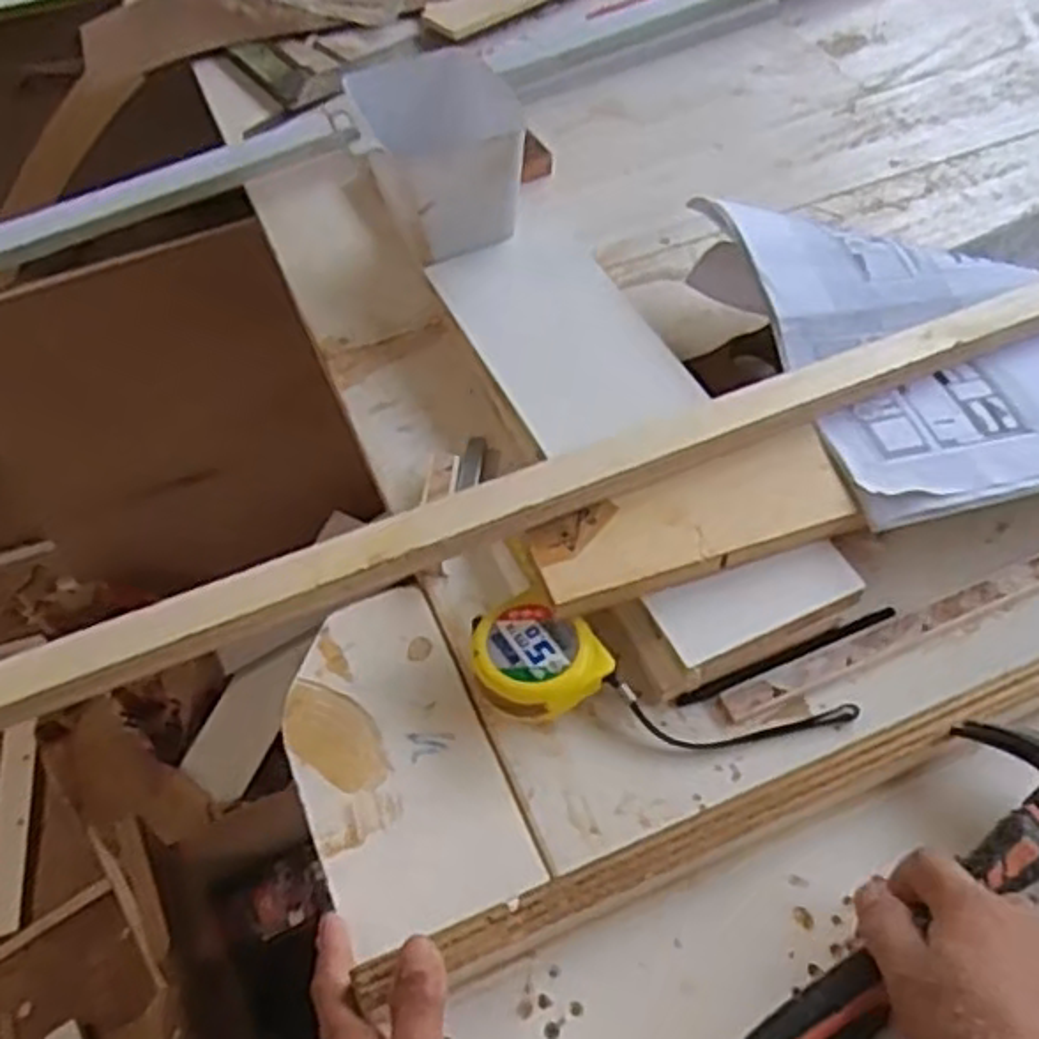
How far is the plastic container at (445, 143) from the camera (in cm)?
72.5
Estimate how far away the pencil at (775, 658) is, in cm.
56.3
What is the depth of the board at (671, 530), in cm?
55.9
